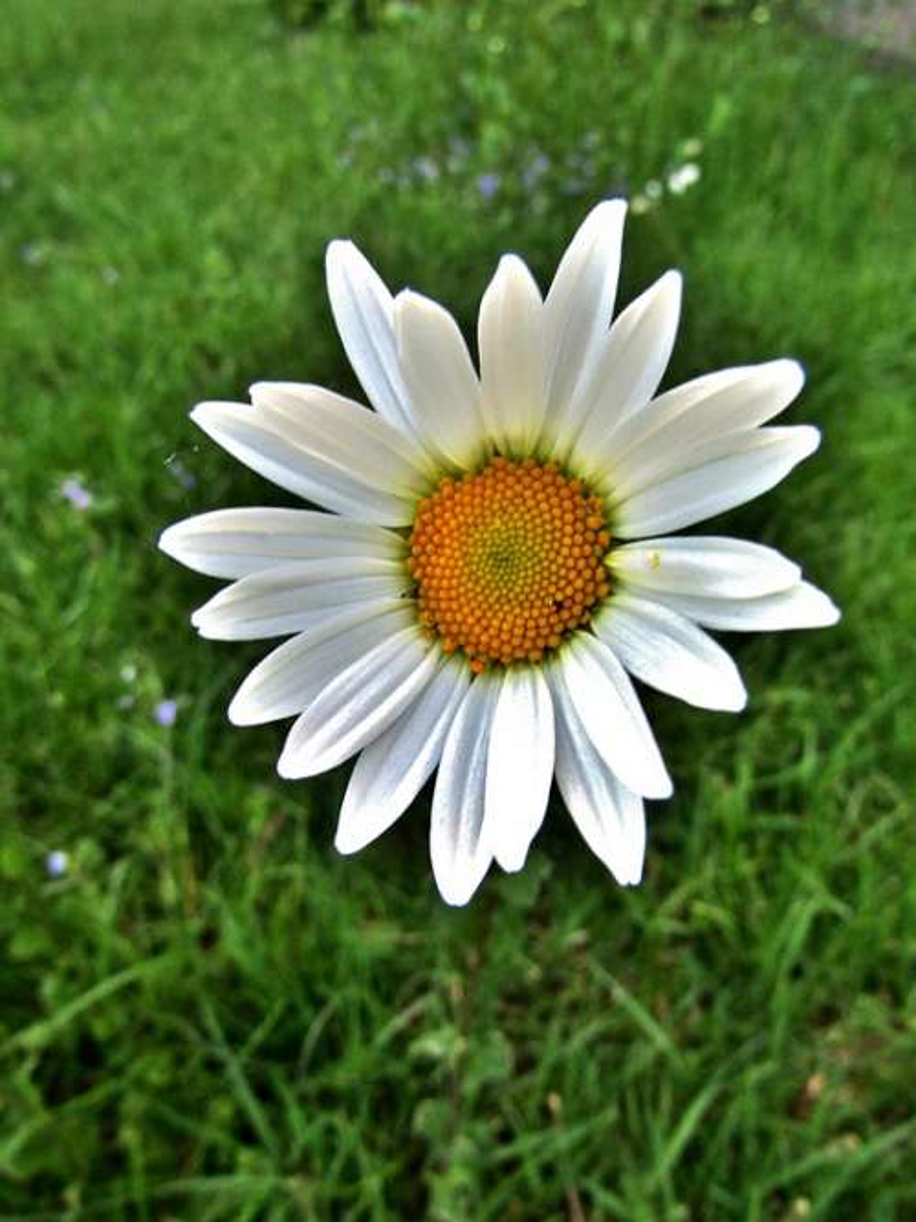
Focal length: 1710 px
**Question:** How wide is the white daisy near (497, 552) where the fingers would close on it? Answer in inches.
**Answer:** I'd put it at 1.8 inches.

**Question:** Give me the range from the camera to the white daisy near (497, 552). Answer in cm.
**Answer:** Somewhere near 12.9 centimetres.

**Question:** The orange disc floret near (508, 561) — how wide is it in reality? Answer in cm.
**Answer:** Something like 1.5 centimetres.

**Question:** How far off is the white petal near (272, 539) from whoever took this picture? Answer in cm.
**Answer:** Around 12.1 centimetres.

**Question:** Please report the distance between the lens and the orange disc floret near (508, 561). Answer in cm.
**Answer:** Depth: 12.8 centimetres.

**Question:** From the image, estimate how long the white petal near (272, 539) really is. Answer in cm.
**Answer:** I'd put the white petal near (272, 539) at 1.7 centimetres.

